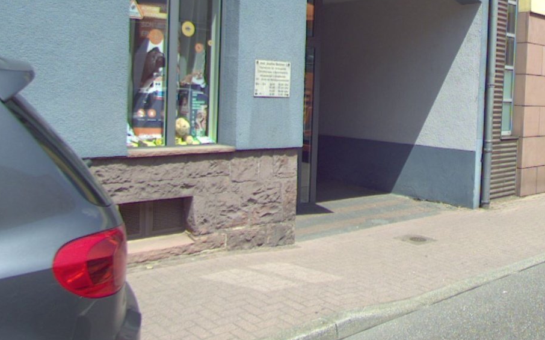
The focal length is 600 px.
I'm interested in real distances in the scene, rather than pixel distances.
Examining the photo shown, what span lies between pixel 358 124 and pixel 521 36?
3053mm

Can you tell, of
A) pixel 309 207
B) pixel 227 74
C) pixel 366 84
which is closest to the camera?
pixel 227 74

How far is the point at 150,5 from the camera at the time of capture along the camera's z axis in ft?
17.4

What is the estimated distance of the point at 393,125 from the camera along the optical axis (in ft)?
31.7

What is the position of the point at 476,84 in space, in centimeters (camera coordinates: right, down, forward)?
(296, -119, 835)

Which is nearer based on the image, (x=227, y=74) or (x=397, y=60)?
(x=227, y=74)

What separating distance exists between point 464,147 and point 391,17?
8.07ft

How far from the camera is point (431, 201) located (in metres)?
8.91

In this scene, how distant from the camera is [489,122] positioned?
329 inches

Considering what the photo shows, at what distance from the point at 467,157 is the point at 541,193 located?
2035mm

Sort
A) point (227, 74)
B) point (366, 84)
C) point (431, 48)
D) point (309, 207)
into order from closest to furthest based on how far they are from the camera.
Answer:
point (227, 74)
point (309, 207)
point (431, 48)
point (366, 84)

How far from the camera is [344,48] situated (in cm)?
1042

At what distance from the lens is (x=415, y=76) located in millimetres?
9210

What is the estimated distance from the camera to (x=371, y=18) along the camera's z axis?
9.85 metres

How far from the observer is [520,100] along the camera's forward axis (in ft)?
30.6

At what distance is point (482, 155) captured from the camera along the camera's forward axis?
27.8 feet

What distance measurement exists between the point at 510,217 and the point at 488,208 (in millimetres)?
619

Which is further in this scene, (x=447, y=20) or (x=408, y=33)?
(x=408, y=33)

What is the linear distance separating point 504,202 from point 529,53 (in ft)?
7.91

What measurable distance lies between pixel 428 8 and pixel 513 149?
263 centimetres

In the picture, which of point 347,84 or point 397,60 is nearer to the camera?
point 397,60

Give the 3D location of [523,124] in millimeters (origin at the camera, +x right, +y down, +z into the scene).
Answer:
(4113, -712, 9355)

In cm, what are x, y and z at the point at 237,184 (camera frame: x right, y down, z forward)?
(-32, 13, 583)
